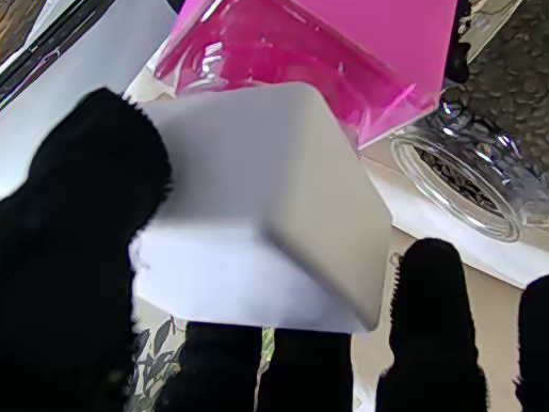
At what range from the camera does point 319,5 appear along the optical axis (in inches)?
5.40

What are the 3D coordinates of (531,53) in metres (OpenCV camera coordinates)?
(0.143, -0.084, 0.313)

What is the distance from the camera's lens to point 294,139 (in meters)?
0.10

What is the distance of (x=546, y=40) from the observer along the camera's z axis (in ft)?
1.03

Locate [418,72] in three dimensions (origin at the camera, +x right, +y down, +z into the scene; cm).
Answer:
(3.6, -3.4, 14.4)

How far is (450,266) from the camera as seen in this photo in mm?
140

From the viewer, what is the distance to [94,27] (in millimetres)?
2498

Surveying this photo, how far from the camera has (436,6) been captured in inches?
5.95

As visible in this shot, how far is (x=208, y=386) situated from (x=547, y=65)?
0.27 meters

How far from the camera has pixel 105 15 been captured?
2495 mm

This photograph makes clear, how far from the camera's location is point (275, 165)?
0.09m

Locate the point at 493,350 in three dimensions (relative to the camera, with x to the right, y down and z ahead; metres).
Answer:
(0.239, 0.157, 0.632)

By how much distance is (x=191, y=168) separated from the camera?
0.10 metres
